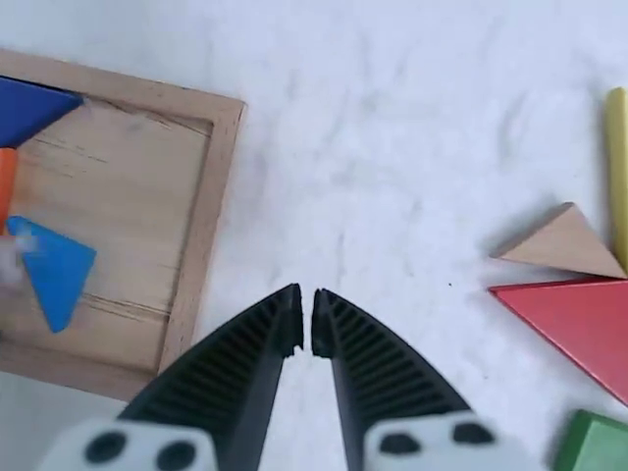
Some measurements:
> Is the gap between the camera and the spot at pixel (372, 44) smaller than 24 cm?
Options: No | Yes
Yes
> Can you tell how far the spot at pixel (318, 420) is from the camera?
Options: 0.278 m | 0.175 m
0.175 m
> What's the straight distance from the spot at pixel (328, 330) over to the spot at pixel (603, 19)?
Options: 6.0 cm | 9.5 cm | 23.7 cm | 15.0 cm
15.0 cm
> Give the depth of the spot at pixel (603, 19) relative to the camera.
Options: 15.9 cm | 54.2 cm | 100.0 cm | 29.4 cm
15.9 cm
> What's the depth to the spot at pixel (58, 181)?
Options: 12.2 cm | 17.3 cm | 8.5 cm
17.3 cm
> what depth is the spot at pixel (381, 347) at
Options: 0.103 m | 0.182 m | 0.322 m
0.103 m
